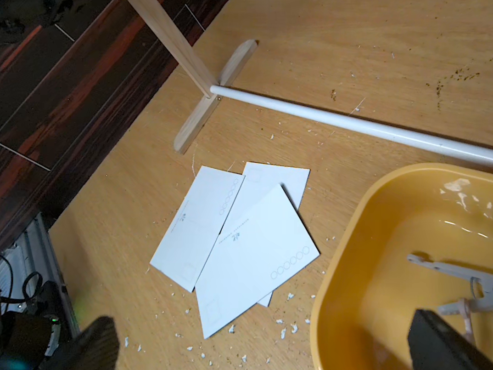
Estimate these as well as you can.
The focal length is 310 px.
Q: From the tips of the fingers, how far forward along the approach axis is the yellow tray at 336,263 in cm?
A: For the fingertips to be even with the yellow tray at 336,263, the arm must advance 10 cm.
